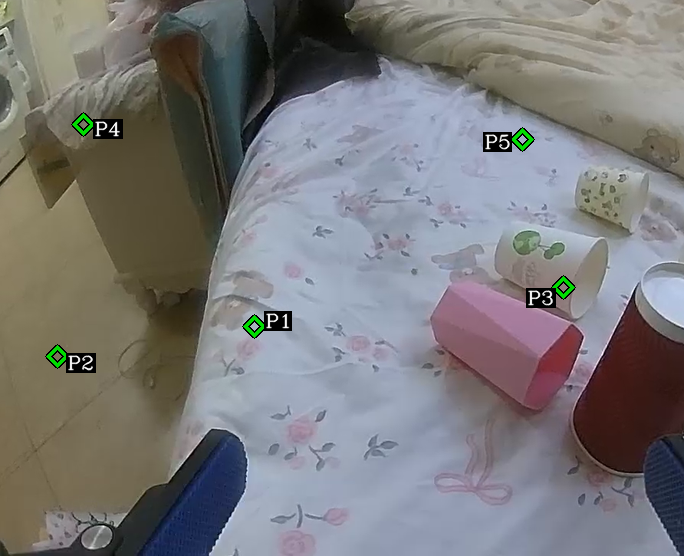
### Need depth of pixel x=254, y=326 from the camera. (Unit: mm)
About 365 millimetres

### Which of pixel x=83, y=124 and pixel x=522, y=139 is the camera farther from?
Pixel x=83, y=124

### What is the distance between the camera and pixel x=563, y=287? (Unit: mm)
About 328 millimetres

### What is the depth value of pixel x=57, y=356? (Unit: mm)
About 1067 millimetres

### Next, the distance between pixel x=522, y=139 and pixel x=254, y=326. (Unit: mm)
About 449 millimetres

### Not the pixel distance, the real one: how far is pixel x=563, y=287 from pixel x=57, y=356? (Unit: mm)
About 1198 millimetres

